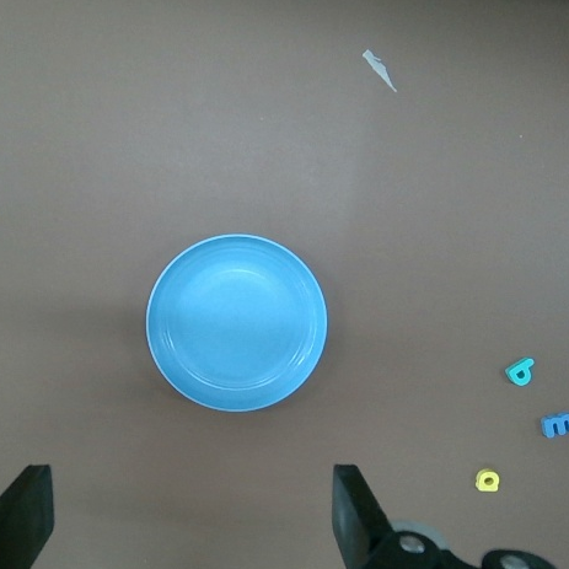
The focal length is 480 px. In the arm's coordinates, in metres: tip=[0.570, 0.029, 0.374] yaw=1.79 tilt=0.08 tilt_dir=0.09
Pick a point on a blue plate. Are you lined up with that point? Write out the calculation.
Blue plate: pixel (236, 321)
Where the gripper would land: (217, 296)
Gap right in the picture: about 0.020 m
Gap up in the picture: about -0.029 m
Picture right, in the arm's axes = (cos(yaw), sin(yaw)) = (cos(1.79), sin(1.79)) = (-0.217, 0.976)
Picture up, in the arm's axes = (-sin(yaw), cos(yaw)) = (-0.976, -0.217)
Move = gap right * picture right + gap up * picture up = 0.020 * (-0.217, 0.976) + (-0.029) * (-0.976, -0.217) = (0.024, 0.026) m
New position = tip + move = (0.570, 0.029) + (0.024, 0.026) = (0.594, 0.055) m
Distance to move = sqrt(0.024^2 + 0.026^2) = 0.035 m
Lined up (within 0.02 m)? 0.035 >= 0.02, so no
